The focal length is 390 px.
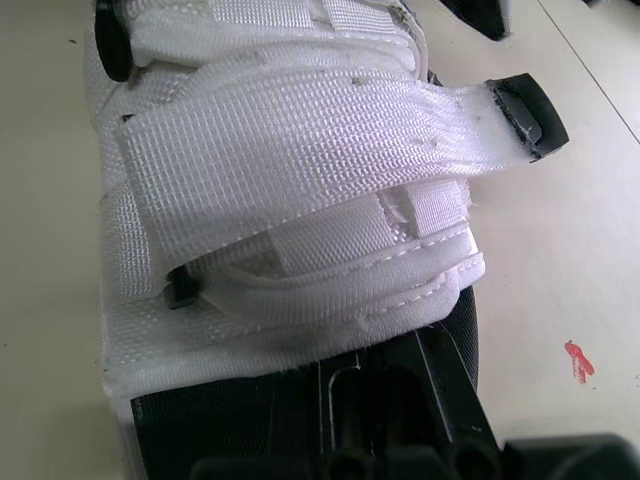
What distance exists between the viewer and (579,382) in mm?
145

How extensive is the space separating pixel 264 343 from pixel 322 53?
54mm

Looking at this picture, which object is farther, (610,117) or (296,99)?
(610,117)

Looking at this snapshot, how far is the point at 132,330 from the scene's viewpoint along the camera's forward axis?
77 millimetres

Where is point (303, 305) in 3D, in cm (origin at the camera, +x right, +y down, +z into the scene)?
(-0.3, 1.1, 6.6)

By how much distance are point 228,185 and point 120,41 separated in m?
0.040

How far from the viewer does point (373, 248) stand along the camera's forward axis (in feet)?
0.221

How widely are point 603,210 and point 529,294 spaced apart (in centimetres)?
6.7

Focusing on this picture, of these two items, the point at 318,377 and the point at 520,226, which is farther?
the point at 520,226

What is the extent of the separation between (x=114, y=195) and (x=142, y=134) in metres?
0.016

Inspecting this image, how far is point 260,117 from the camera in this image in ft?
0.208

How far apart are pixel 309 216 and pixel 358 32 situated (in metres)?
0.043

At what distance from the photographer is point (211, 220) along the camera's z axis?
0.209 ft

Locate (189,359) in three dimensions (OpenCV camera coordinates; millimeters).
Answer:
(-25, 23, 75)

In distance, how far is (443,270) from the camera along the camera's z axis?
0.072m

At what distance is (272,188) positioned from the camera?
63 mm

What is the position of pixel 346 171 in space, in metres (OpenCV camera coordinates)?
(0.004, -0.011, 0.064)

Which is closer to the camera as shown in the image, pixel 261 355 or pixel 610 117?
pixel 261 355

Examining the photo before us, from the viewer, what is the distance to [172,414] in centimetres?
8.7

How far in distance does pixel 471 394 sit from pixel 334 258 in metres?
0.031

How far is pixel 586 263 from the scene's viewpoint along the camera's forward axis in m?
0.171
